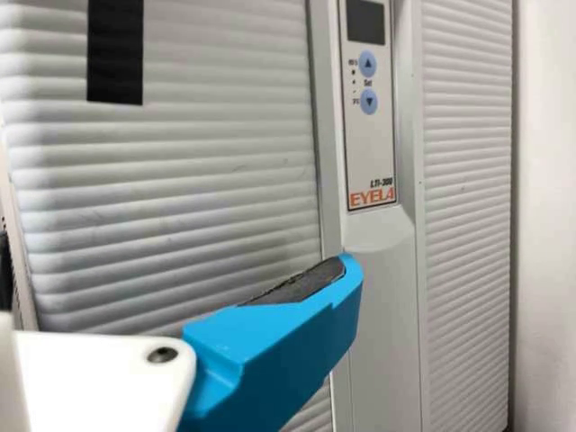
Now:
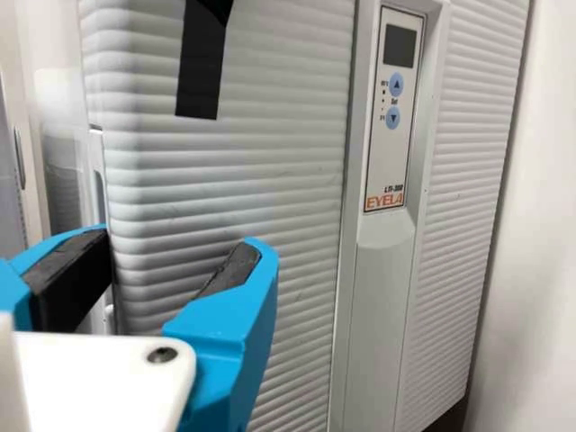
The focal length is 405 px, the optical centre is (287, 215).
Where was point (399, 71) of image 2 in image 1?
[368, 49]
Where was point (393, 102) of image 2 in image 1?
[367, 83]
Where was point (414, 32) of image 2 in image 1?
[381, 6]
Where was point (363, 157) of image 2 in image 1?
[338, 146]
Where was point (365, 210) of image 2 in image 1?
[350, 208]
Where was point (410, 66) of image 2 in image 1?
[382, 42]
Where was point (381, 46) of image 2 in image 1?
[342, 20]
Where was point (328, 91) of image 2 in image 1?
[283, 71]
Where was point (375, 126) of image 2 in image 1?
[348, 111]
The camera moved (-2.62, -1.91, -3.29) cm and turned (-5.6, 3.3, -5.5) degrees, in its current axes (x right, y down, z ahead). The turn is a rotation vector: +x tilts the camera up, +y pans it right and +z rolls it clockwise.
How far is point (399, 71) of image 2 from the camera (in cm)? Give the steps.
In image 1: (368, 49)
Lens distortion: small
Without the rotation = (368, 49) rotated by (5.6, -3.3, 5.5) degrees = (365, 11)
Shift in y = 11 - 71 = -60 px
Pixels from centre = 11 - 215 = -204 px
Depth = (focal length * move down - pixels from centre * move ahead) / shift = (405 * (-1.91) - (-204) * (-3.29)) / (-60) = (-773.55 - 671.16) / (-60) = -1444.71 / (-60) = 24.1 cm
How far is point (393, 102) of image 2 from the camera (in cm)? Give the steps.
In image 1: (367, 83)
Lens distortion: small
Without the rotation = (367, 83) rotated by (5.6, -3.3, 5.5) degrees = (360, 47)
Shift in y = 47 - 102 = -55 px
Pixels from centre = 47 - 215 = -168 px
Depth = (focal length * move down - pixels from centre * move ahead) / shift = (405 * (-1.91) - (-168) * (-3.29)) / (-55) = (-773.55 - 552.72) / (-55) = -1326.27 / (-55) = 24.1 cm
